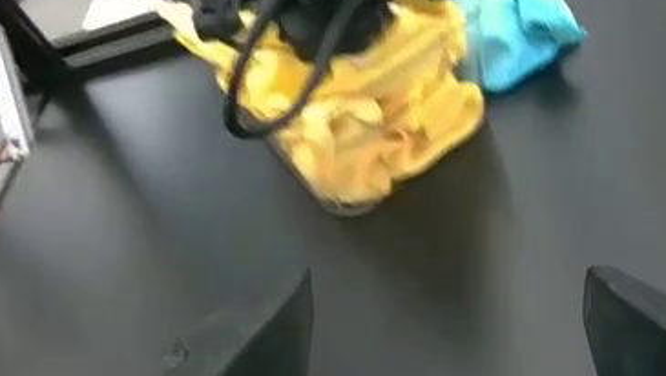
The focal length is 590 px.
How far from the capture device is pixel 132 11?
73.8cm

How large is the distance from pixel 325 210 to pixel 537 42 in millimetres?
213

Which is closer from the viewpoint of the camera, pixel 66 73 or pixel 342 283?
pixel 342 283

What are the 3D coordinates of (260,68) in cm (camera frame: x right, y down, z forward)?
(-4.6, -7.8, 39.2)

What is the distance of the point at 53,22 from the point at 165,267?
8.230ft

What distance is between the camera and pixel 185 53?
667mm

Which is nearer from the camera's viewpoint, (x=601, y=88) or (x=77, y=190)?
(x=601, y=88)

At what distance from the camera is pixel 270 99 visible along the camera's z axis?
380mm

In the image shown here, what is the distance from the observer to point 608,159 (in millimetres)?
390

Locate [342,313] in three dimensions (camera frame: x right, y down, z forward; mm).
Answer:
(7, 81, 385)

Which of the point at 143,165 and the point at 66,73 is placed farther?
the point at 66,73

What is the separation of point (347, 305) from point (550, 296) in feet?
0.422

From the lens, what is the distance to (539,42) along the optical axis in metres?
0.453

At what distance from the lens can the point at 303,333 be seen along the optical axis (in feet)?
0.320

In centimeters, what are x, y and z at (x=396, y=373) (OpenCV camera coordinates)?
(3.8, 10.9, 34.5)

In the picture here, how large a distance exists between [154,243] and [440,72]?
262 millimetres

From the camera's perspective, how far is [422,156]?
16.90 inches

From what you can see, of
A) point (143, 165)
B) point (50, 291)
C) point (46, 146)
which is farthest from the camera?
point (46, 146)

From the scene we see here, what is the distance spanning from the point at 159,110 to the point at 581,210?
0.419 metres

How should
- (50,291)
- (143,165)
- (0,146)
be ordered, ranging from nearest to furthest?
(50,291)
(143,165)
(0,146)

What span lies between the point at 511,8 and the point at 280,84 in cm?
20.6

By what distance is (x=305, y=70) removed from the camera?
377 mm

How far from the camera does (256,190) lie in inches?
19.15
